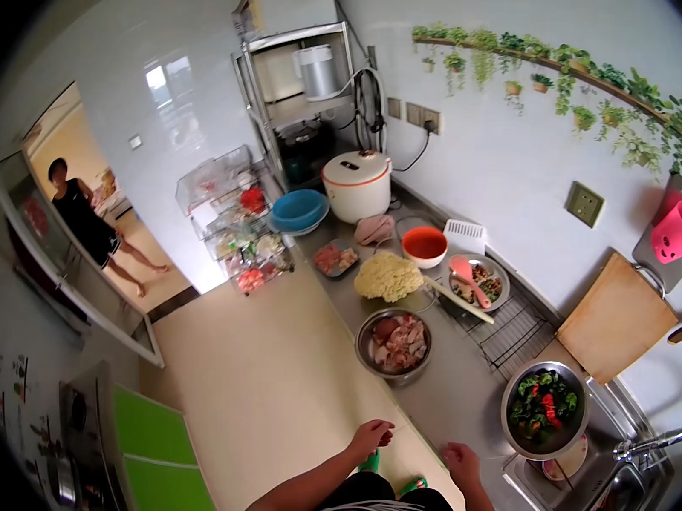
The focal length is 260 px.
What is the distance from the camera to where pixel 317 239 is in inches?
42.96

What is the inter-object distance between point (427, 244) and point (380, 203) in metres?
0.25

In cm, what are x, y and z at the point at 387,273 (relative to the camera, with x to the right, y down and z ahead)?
(12.7, 4.9, 71.6)

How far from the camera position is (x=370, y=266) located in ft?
2.50

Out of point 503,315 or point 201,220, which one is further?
point 201,220

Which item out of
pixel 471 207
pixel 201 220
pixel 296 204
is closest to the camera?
pixel 471 207

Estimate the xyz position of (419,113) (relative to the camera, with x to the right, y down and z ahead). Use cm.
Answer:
(26.1, -48.9, 77.6)

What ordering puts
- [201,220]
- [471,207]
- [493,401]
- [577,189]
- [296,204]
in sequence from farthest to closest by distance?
[201,220] → [296,204] → [471,207] → [493,401] → [577,189]

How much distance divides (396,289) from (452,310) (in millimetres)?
202

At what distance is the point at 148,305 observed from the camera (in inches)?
68.00

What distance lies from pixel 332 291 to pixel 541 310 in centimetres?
70.6

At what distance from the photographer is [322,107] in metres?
1.04

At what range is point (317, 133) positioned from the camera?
1.33m

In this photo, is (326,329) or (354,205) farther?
(326,329)

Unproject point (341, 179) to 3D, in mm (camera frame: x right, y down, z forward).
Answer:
(-1, -271, 908)

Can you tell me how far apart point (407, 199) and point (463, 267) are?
1.470 feet

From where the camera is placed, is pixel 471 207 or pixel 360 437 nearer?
pixel 360 437

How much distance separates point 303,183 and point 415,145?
48.9 centimetres

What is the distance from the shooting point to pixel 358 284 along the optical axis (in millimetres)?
747

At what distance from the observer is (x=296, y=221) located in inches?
40.32

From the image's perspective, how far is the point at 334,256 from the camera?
92.3 cm

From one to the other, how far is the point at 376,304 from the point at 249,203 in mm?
988

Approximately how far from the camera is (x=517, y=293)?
0.69 m
